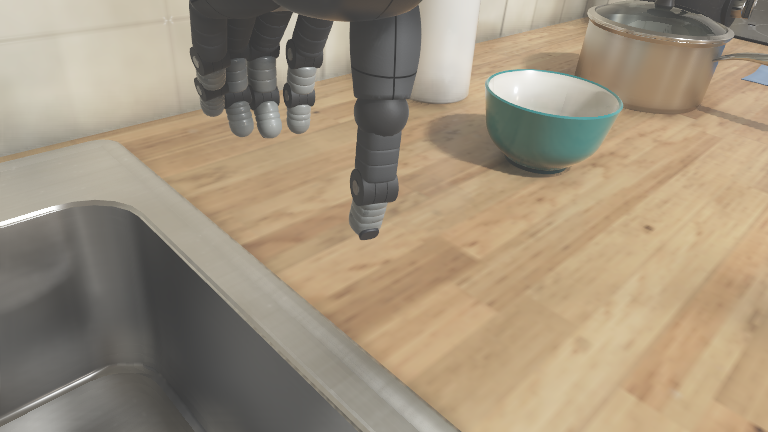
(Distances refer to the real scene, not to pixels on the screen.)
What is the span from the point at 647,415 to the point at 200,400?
0.333 meters

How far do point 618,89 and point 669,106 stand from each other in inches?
2.60

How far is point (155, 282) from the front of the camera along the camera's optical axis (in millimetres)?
443

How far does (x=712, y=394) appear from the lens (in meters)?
0.318

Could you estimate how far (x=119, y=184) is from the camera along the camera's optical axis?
45.7 centimetres

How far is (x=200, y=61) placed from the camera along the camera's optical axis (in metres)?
0.249

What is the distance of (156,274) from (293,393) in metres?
0.181

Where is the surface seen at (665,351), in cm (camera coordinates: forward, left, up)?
(34.5, -17.8, -8.6)

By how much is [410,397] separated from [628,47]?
0.564m

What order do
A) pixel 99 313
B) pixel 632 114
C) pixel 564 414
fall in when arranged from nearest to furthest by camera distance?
1. pixel 564 414
2. pixel 99 313
3. pixel 632 114

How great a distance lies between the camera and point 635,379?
0.324 m

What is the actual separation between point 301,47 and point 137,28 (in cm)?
32.0

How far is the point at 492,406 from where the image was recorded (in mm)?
300

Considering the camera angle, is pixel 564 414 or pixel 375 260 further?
pixel 375 260

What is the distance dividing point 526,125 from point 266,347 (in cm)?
30.0

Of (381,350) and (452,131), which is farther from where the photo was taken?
(452,131)

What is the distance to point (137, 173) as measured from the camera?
1.551 feet

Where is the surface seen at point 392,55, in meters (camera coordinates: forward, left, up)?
(0.208, -0.003, 0.061)

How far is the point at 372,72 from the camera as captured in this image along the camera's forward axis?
0.210m

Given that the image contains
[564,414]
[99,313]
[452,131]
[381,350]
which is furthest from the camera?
[452,131]

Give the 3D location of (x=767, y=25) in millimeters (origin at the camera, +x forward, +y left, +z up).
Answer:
(1191, -839, 417)

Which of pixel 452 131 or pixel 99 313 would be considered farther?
pixel 452 131

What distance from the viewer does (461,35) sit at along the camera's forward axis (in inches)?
24.74
